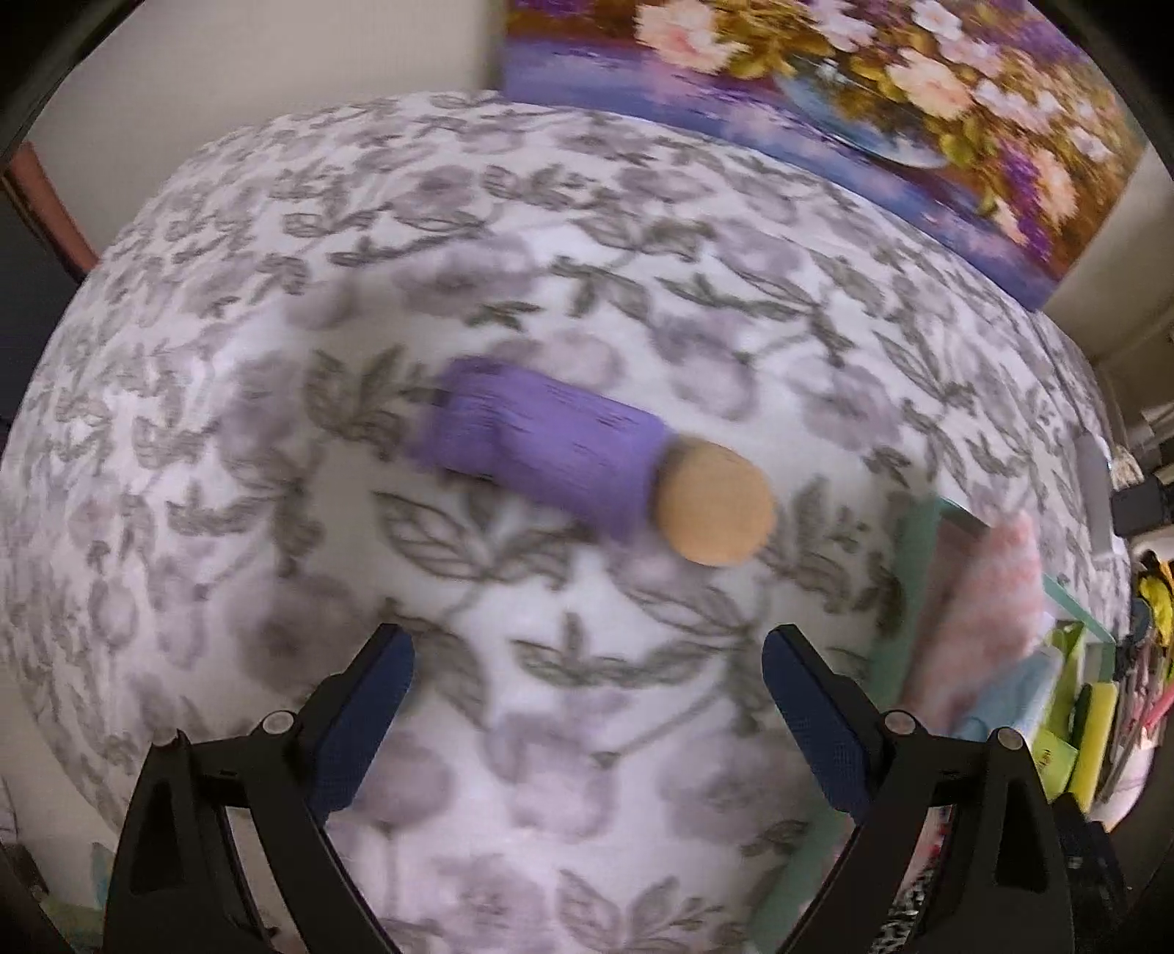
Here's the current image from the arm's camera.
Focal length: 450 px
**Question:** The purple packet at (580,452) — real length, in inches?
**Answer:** Taking its longest dimension, the purple packet at (580,452) measures about 3.6 inches.

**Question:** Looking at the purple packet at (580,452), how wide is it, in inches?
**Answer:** The true width of the purple packet at (580,452) is 1.8 inches.

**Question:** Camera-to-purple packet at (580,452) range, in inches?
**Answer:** From where the picture was taken, the purple packet at (580,452) is about 6.3 inches away.

